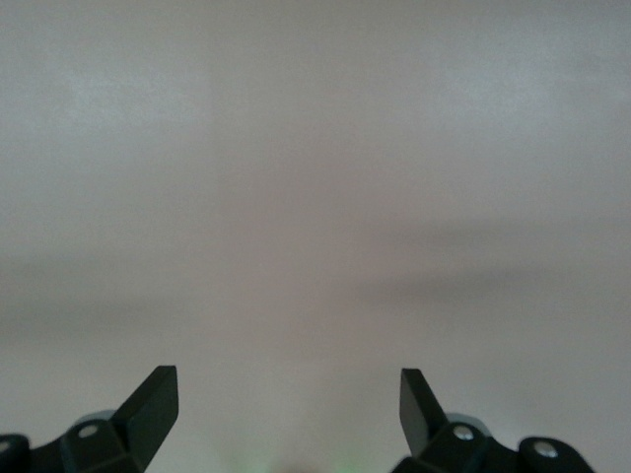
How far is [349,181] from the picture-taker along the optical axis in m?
0.529

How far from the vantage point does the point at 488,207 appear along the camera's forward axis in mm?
549

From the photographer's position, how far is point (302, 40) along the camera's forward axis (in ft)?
1.600

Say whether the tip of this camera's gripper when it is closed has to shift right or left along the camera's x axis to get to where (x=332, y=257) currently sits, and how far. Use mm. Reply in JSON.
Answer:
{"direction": "right", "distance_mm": 32}

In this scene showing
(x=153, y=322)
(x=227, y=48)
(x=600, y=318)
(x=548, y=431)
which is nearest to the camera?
(x=227, y=48)

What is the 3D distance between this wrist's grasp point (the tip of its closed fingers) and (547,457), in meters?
0.098

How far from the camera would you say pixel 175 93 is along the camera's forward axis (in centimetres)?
49.1

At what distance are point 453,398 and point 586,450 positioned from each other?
0.266 meters

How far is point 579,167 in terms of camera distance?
54.4 cm

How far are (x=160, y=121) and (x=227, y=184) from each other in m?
0.118

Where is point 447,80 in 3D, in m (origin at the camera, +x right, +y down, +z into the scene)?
(0.173, -0.212, 0.509)

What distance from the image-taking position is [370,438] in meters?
0.619

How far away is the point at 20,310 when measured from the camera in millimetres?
537

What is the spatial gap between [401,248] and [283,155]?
0.704ft

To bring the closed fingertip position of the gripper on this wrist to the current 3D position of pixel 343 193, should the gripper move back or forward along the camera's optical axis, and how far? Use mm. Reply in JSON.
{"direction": "forward", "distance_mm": 369}

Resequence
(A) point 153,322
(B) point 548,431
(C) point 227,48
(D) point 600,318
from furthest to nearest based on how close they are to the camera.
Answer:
(B) point 548,431 > (D) point 600,318 > (A) point 153,322 > (C) point 227,48

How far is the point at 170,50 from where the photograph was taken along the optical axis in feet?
1.575

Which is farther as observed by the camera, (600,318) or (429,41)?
(600,318)

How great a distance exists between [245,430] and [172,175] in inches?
16.02

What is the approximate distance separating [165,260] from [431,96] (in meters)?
0.431

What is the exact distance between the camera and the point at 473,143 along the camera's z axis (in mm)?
529

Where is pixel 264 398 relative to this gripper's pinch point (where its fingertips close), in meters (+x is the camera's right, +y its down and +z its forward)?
(-0.072, 0.190, 0.427)

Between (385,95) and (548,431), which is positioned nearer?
(385,95)

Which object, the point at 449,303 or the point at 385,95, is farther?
the point at 449,303

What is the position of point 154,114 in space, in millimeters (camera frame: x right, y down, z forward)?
(-214, -161, 495)

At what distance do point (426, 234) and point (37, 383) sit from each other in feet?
2.016

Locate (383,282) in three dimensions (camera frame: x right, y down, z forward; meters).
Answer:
(0.096, 0.065, 0.563)
